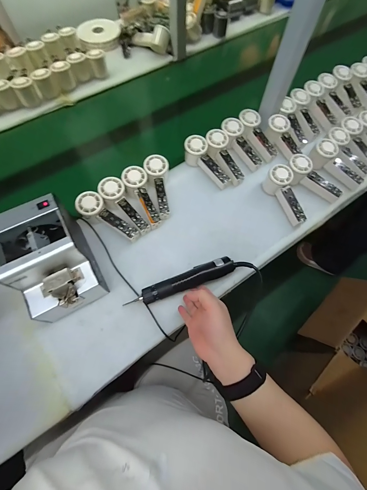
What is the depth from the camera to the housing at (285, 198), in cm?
55.4
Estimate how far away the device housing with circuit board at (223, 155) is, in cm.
60.3
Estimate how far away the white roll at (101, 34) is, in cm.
83.3
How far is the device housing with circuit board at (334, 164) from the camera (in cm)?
60.4
